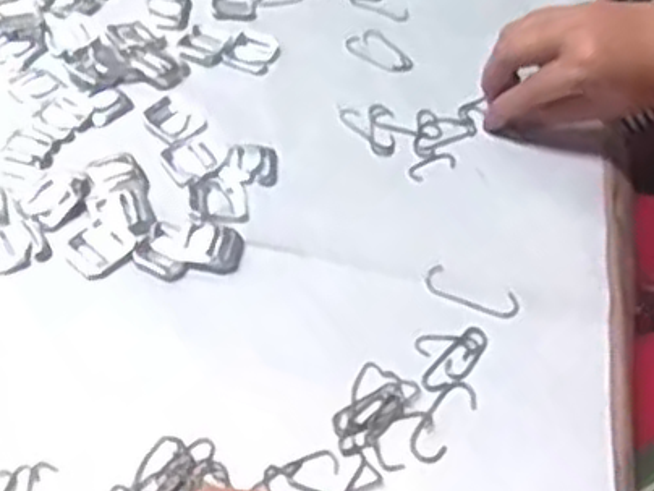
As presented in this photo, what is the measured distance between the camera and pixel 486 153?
0.635 meters

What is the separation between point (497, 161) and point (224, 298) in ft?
0.668

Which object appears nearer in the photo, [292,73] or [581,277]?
[581,277]

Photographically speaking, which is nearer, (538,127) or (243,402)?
(243,402)

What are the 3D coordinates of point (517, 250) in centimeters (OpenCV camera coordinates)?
(10.9, 0.3, 59.2)

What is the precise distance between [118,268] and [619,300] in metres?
0.278

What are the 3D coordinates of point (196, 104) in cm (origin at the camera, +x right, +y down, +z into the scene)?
(-8.3, -9.0, 63.5)

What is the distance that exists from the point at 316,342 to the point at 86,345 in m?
0.120

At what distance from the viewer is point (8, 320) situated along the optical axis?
20.40 inches

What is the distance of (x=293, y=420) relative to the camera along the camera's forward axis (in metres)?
0.498

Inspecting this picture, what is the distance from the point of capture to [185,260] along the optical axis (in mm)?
551

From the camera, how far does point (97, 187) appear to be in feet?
1.904

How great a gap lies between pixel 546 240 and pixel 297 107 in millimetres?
177

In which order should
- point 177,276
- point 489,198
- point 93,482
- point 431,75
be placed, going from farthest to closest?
point 431,75
point 489,198
point 177,276
point 93,482

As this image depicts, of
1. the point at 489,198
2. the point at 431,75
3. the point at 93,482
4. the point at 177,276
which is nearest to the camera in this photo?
the point at 93,482

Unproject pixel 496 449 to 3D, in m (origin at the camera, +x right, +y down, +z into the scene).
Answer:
(0.082, 0.100, 0.502)

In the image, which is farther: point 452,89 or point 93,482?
point 452,89

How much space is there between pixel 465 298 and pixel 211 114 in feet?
0.656

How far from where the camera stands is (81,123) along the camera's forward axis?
0.615 metres

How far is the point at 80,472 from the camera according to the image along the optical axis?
0.464 metres

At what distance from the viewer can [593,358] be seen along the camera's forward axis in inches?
21.24

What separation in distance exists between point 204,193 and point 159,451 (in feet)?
0.560

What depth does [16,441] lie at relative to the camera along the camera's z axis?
1.544 ft
